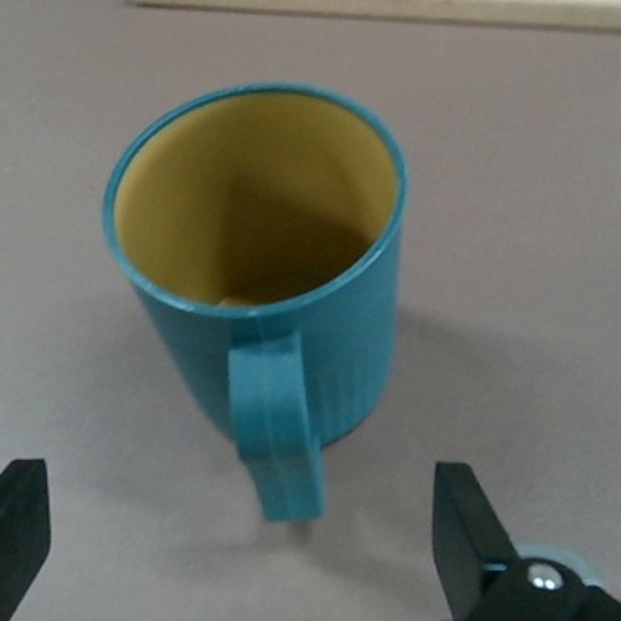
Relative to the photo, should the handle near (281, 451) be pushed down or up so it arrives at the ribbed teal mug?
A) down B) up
B
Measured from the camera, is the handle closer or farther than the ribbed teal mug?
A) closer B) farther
A
